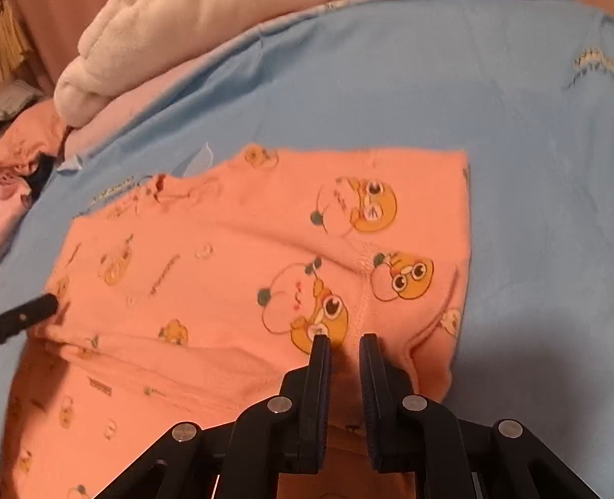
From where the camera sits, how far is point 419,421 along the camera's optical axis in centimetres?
6.5

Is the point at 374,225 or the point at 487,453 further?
the point at 374,225

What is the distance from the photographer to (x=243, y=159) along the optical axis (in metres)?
0.22

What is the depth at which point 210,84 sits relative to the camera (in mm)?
328

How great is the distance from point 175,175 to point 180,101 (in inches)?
5.01

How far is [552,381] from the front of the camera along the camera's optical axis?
0.08m

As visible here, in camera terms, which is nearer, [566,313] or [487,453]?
[487,453]

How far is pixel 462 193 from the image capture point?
0.456 ft

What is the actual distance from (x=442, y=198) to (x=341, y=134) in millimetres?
111

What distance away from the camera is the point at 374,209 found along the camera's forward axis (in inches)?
6.03

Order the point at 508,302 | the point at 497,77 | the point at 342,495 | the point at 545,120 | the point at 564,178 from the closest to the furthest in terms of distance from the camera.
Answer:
the point at 342,495
the point at 508,302
the point at 564,178
the point at 545,120
the point at 497,77

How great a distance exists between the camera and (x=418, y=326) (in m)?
0.11

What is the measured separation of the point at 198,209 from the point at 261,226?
65 millimetres

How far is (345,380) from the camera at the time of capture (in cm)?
10.8

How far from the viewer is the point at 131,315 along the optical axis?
0.542 feet

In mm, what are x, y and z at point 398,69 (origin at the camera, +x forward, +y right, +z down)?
(249, 80, -170)

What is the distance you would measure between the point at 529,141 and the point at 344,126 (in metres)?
0.14

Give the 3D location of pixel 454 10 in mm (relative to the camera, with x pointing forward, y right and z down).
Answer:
(246, 153, -272)

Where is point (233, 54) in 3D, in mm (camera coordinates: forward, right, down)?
(319, -95, -234)

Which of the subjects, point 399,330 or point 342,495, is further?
point 399,330

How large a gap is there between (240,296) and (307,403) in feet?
0.26

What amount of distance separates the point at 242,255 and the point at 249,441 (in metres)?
0.11

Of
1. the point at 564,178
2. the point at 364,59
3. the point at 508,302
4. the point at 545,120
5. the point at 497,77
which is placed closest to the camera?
the point at 508,302
